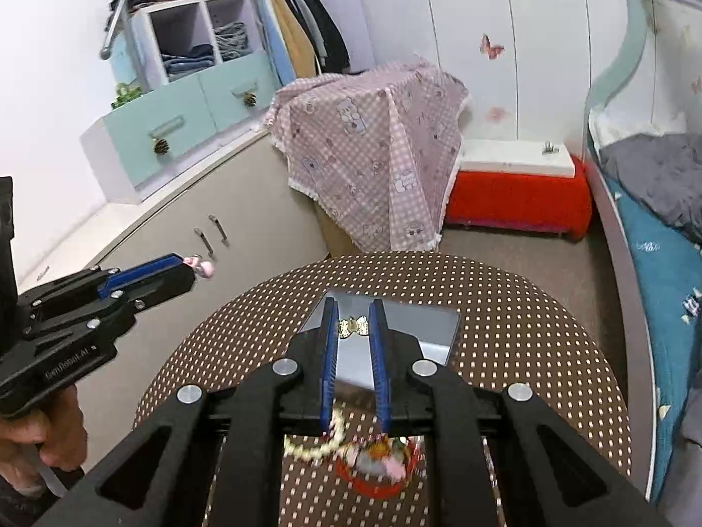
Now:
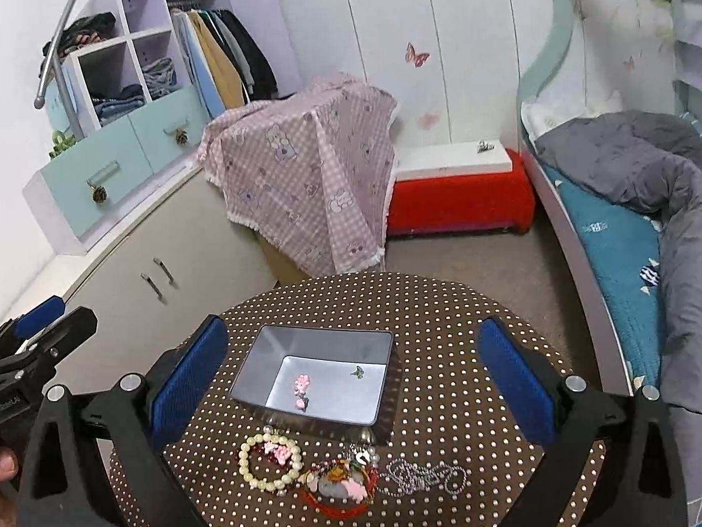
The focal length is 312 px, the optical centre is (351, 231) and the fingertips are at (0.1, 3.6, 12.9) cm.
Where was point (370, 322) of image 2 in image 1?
[432, 302]
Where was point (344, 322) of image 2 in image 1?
[406, 299]
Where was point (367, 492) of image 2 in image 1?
[405, 473]
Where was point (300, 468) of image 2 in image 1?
[341, 440]
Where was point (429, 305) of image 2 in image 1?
[491, 293]
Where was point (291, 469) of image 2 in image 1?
[332, 440]
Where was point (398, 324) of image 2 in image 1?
[460, 307]
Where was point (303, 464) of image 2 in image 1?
[345, 436]
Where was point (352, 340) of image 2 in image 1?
[418, 314]
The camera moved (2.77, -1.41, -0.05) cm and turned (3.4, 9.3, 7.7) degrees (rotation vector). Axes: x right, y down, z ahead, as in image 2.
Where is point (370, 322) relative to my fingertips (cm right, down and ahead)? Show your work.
In image 1: (432, 302)
Lens distortion: too large to triangulate
Depth by eye ~ 36.8 cm
Right of the camera ~ 2.3 cm
Down from the camera ~ 11.1 cm
From the fingertips = (right, down, depth) - fingertips = (2.3, 11.1, 36.8) - (0.1, 3.6, 12.9) = (2.2, 7.5, 23.9) cm
If I closed now, would that point be between the fingertips? no
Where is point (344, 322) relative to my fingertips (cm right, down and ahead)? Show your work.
In image 1: (406, 299)
Lens distortion: too large to triangulate
Depth by eye ~ 37.7 cm
Right of the camera ~ -0.8 cm
Down from the camera ~ 11.4 cm
From the fingertips = (right, down, depth) - fingertips = (-0.8, 11.4, 37.7) - (0.1, 3.6, 12.9) = (-0.9, 7.8, 24.8) cm
If I closed now, would that point be between the fingertips? no
